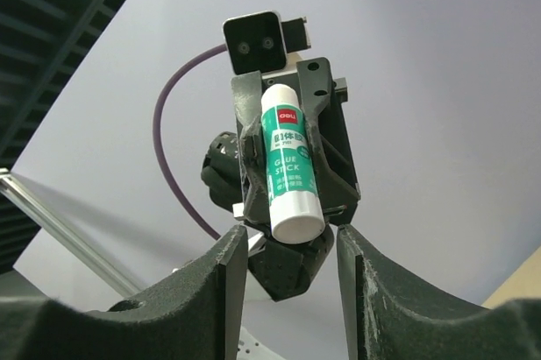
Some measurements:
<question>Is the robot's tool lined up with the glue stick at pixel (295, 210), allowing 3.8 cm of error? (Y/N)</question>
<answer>Y</answer>
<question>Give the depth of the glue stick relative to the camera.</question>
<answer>13.5 cm</answer>
